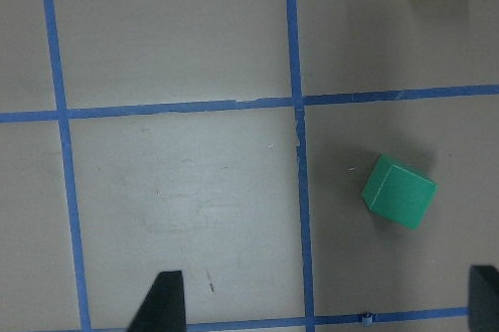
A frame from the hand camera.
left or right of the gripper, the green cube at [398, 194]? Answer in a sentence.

With respect to the fingers, the green cube at [398, 194] is located on the right.

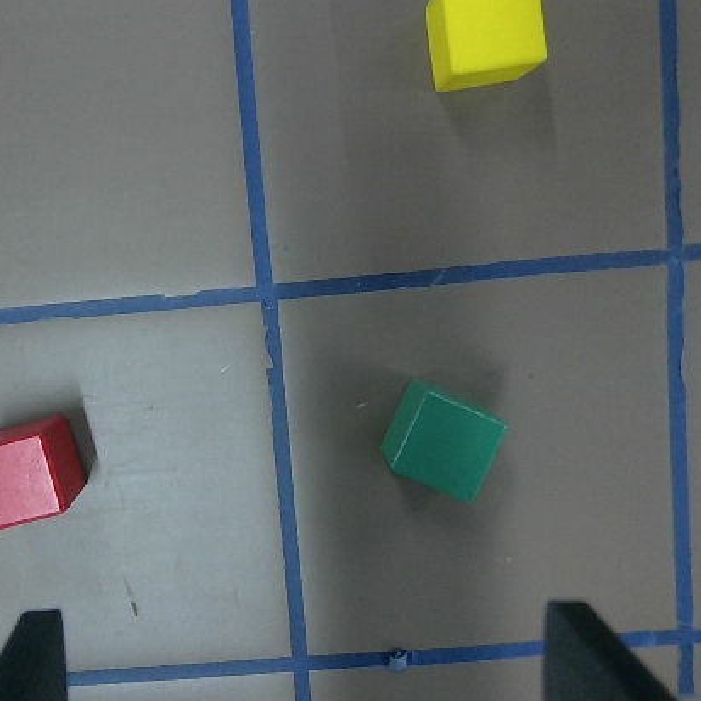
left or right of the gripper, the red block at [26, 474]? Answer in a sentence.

With respect to the fingers, the red block at [26, 474] is located on the left.

